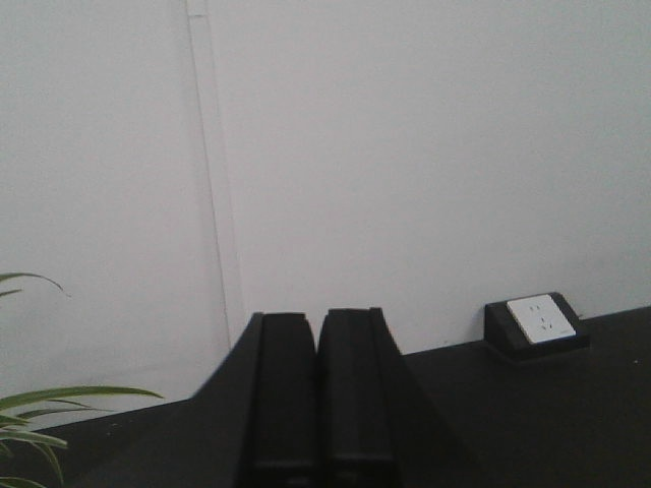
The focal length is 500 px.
From where the camera sits, does the spot at pixel (85, 266) lie nearer than the spot at pixel (430, 366)? True or false? true
Find the depth of the spot at pixel (185, 282). The camera is 30.5 inches from the spot at pixel (185, 282).
From the camera, how far is the spot at pixel (519, 266)? Looks like 35.9 inches.
Does the spot at pixel (346, 346) sit beyond the 3 inches mark from the camera? True or false? true
What's the distance from my viewpoint to the spot at pixel (73, 138)? It's 27.5 inches away.
Checking: how far is the spot at pixel (404, 209) from my camera right now? Roughly 32.9 inches from the viewpoint.
